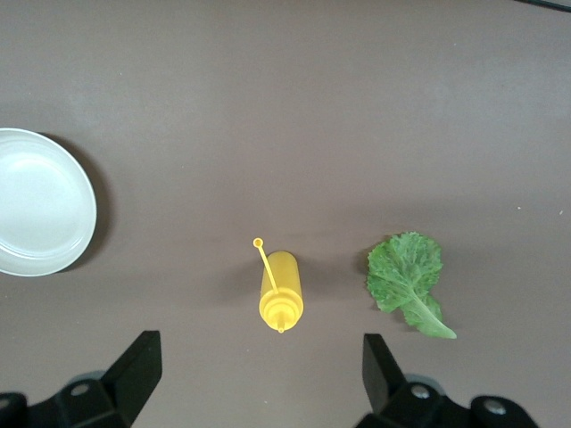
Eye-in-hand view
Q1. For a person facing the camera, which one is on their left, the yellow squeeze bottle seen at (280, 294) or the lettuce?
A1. the lettuce

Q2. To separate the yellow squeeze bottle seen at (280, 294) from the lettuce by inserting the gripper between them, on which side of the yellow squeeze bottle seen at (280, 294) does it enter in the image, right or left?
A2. right

